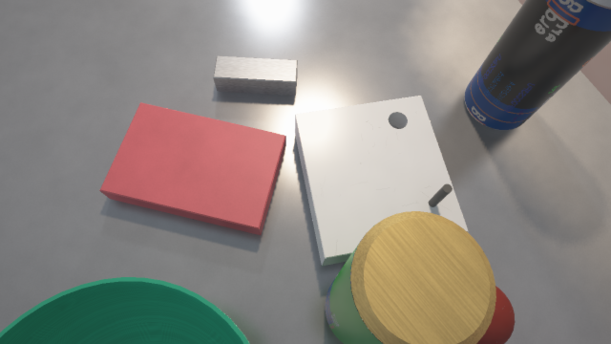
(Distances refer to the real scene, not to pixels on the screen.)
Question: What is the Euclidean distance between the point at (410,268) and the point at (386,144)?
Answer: Around 0.149 metres

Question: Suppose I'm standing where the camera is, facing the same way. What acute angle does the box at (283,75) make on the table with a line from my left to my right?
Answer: Around 3 deg

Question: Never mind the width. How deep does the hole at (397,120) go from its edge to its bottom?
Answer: Around 0.019 metres

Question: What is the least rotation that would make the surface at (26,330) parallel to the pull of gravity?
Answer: Around 8 deg

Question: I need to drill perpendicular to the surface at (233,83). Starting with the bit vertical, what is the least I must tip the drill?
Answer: Around 89 deg

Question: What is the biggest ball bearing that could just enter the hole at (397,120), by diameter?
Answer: Around 0.014 metres

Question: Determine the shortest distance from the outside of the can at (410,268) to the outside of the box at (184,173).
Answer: Around 0.058 metres

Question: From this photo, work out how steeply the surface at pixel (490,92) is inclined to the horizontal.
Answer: Around 90 deg

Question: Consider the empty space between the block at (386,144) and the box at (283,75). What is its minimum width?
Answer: Around 0.032 metres

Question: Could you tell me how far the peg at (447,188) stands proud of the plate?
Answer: Around 0.028 metres

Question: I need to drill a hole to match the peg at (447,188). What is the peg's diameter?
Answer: Around 0.006 metres

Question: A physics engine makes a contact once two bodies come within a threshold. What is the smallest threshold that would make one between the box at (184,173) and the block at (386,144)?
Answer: Around 0.008 metres

